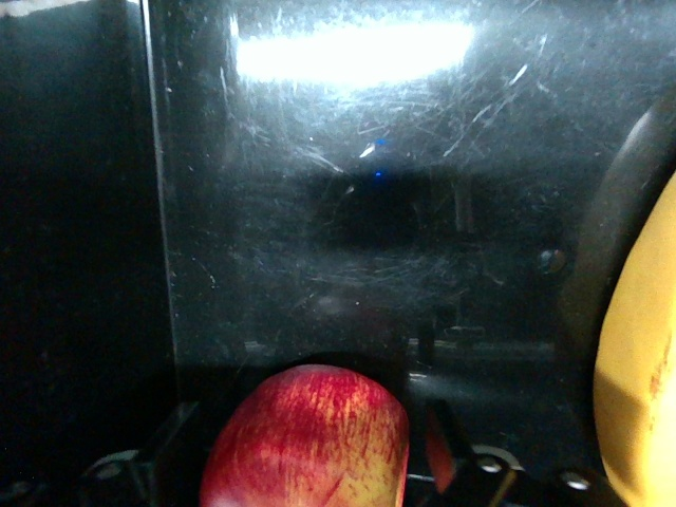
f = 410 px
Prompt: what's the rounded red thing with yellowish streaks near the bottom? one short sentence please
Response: it looks like an apple.

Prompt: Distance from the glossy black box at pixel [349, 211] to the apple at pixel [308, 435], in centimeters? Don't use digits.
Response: eight centimetres

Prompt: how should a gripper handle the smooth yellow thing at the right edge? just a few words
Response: gently, so it doesn't bruise

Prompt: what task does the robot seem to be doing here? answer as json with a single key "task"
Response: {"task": "picking up fruit from a shiny black surface or bin"}

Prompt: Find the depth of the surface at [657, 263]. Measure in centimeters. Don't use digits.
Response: twelve centimetres

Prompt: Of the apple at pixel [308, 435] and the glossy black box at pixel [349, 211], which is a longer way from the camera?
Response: the glossy black box

